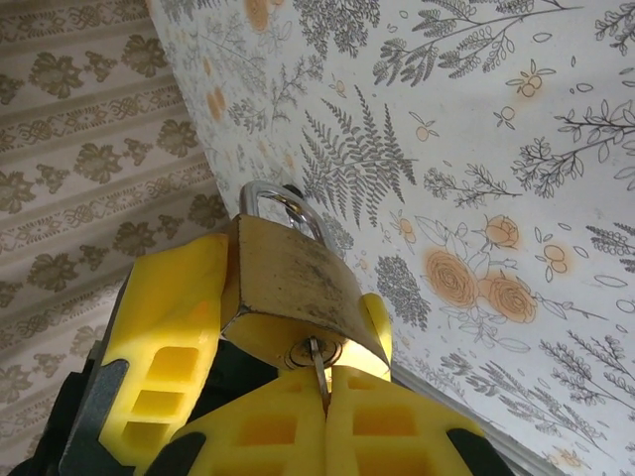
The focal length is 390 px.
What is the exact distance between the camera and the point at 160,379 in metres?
0.097

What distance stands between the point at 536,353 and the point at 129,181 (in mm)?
662

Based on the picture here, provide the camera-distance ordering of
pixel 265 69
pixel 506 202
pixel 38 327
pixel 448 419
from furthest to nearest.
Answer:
pixel 38 327, pixel 265 69, pixel 506 202, pixel 448 419

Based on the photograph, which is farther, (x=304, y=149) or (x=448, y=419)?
(x=304, y=149)

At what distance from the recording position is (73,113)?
2.013 ft

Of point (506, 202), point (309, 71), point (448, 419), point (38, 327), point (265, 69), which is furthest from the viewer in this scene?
point (38, 327)

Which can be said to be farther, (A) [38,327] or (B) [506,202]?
(A) [38,327]

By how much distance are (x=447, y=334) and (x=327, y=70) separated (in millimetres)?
195

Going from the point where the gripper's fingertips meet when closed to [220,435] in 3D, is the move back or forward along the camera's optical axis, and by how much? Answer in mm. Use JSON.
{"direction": "back", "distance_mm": 31}

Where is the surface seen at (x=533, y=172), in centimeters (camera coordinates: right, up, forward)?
(8.9, 2.8, 16.1)

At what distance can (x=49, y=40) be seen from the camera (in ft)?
1.918

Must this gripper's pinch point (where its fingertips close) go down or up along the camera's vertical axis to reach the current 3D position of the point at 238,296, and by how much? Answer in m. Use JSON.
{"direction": "up", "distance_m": 0.023}

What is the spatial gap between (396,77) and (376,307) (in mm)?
141

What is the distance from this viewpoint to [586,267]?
6.24 inches

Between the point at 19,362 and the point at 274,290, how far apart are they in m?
0.746

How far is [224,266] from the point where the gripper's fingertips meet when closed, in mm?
38

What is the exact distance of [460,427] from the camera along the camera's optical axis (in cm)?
6.3

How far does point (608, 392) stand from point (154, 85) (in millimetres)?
722

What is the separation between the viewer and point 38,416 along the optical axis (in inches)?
25.64

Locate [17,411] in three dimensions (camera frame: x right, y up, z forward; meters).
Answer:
(-0.503, -0.288, 0.636)

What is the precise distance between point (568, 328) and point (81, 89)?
2.354 feet

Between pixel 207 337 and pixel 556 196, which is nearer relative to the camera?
pixel 207 337

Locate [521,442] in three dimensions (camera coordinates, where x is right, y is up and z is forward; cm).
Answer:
(12.8, -13.0, 24.3)

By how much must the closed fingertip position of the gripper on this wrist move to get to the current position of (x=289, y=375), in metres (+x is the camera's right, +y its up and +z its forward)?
(-0.008, 0.006, -0.010)

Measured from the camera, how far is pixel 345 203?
309mm

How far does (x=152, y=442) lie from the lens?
0.343 ft

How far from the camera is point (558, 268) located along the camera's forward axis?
0.170 meters
